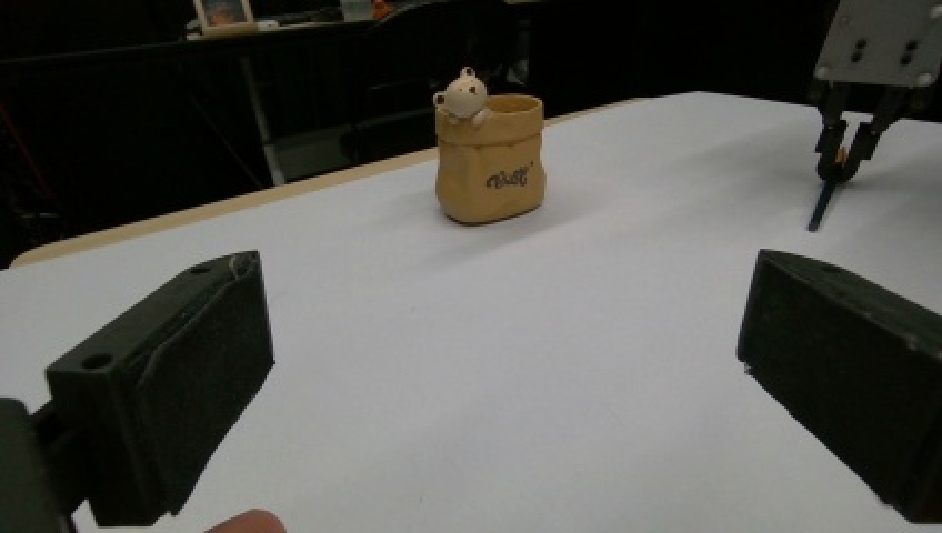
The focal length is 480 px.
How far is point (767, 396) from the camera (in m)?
0.20
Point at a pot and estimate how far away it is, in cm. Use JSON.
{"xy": [492, 161], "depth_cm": 33.2}
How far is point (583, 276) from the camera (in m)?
0.29
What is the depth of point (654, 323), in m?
0.24
